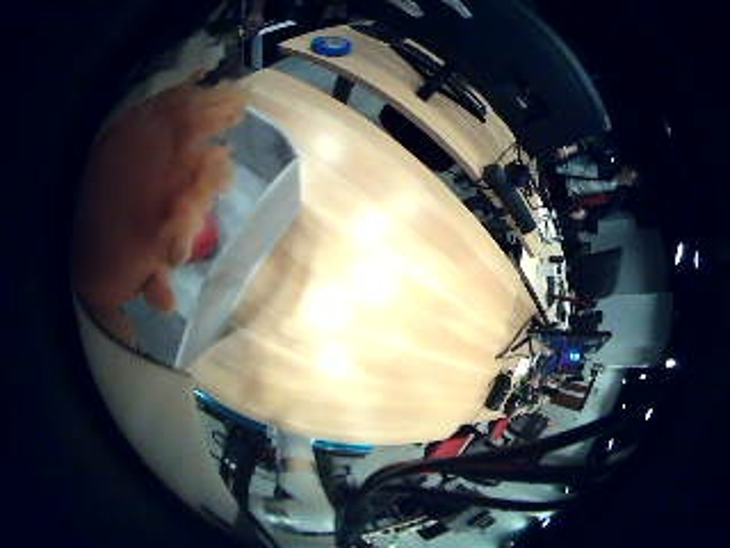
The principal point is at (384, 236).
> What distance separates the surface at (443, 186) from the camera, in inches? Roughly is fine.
~18 in.
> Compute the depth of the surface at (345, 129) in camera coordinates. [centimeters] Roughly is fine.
~35 cm.
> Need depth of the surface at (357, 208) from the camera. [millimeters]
~351 mm.
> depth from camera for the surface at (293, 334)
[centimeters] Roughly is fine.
~28 cm.
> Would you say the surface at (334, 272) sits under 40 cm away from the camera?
Yes.
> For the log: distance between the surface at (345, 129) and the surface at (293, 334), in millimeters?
~462 mm.
